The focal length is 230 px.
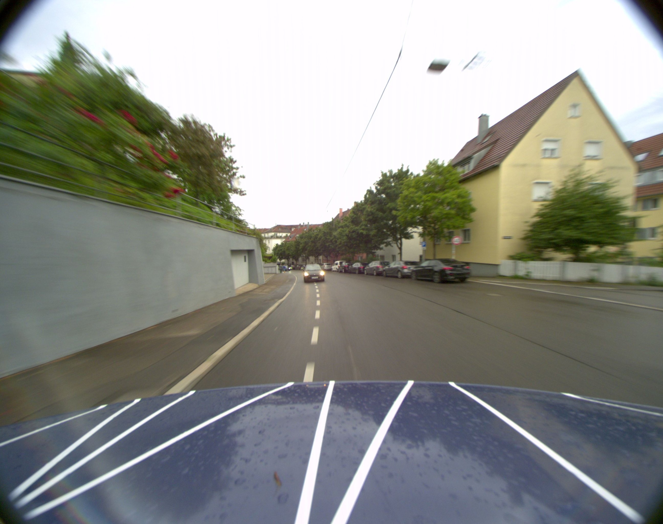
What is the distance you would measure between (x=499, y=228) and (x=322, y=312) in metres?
14.3

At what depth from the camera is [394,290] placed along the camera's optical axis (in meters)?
11.8

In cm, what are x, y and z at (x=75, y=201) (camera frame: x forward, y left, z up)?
(413, 457, 111)

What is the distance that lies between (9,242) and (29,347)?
151cm

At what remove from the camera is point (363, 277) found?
2171 cm

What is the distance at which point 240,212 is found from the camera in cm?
1640

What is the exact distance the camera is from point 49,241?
3.73 meters

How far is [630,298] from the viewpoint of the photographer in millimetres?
8595

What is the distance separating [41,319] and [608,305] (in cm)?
1328

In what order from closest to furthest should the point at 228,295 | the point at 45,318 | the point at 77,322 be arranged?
the point at 45,318, the point at 77,322, the point at 228,295

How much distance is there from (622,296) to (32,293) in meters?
16.6

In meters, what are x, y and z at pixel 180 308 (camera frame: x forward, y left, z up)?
(6.68, 4.36, -1.27)

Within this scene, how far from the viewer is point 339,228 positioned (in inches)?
1811

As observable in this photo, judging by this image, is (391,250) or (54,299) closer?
(54,299)

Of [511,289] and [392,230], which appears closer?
[511,289]

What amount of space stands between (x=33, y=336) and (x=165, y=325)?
265 cm

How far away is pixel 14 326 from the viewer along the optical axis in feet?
10.6

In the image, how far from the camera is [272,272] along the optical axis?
130 ft

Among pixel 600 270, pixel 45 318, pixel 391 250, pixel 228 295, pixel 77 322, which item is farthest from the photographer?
pixel 391 250

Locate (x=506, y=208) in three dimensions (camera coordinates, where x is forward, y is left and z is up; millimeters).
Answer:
(15310, -11410, 3657)

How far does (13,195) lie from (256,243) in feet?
41.5

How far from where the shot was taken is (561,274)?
12729 millimetres
